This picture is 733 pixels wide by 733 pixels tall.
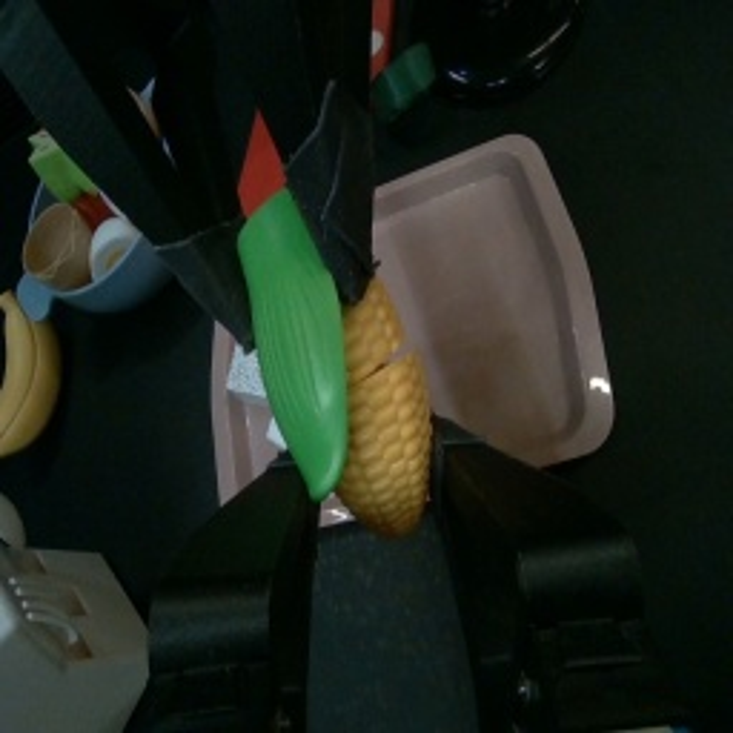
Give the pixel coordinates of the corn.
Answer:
[382, 430]

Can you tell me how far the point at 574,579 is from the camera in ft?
0.237

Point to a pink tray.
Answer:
(531,273)

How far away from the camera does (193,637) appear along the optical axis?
2.73 inches

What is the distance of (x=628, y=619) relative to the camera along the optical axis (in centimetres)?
7.2

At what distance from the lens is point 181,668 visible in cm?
6.9
